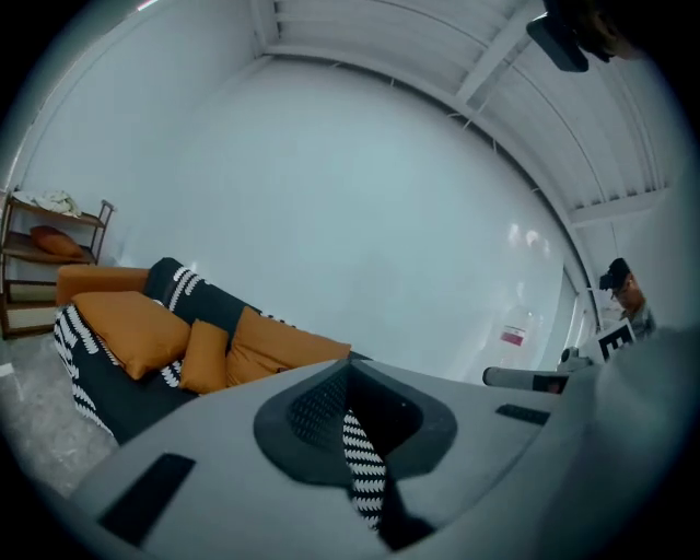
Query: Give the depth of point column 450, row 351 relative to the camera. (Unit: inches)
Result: 36.9 in
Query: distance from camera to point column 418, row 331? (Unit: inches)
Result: 35.8 in
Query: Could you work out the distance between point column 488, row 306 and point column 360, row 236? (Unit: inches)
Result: 40.9 in
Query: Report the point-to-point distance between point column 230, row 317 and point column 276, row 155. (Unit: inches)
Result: 38.2 in
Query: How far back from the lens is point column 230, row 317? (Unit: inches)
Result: 28.7 in
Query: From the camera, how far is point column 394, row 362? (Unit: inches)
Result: 35.1 in
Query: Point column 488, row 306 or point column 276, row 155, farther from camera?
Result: Point column 488, row 306
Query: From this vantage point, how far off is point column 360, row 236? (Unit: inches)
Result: 34.3 in
